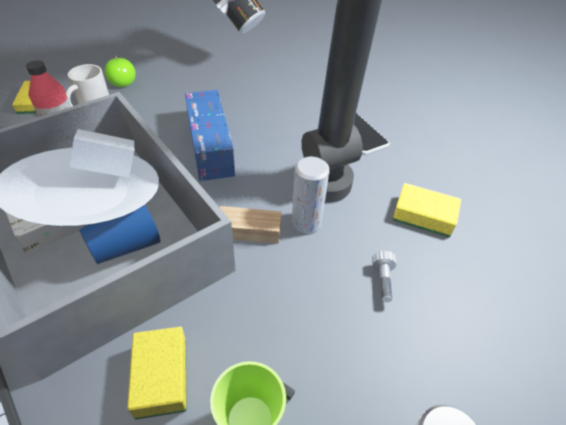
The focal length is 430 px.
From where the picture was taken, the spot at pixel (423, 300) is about 67 centimetres away.
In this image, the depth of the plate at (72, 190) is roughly 68 centimetres.
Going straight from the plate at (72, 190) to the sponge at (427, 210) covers 59 centimetres.
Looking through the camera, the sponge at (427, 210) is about 75 centimetres away.
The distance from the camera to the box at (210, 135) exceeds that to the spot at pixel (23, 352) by 30 centimetres.
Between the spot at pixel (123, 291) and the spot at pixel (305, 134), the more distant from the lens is the spot at pixel (305, 134).
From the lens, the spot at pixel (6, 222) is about 74 centimetres away.
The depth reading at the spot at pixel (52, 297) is 65 centimetres.
